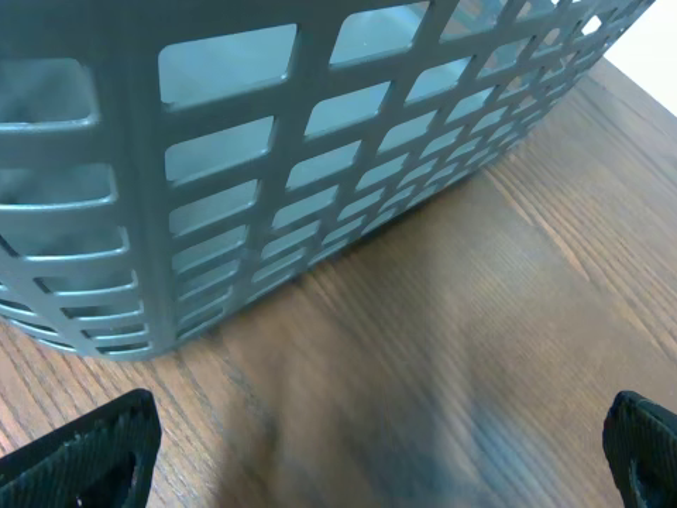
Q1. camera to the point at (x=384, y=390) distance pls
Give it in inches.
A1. 9.9 in.

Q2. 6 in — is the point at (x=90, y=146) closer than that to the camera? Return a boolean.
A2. True

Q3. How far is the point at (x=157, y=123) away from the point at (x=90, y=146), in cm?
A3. 1.1 cm.

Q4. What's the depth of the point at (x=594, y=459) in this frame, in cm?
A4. 25.8 cm.

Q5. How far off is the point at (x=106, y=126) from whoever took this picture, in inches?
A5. 2.9 in.

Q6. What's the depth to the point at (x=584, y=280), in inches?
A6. 13.1 in.

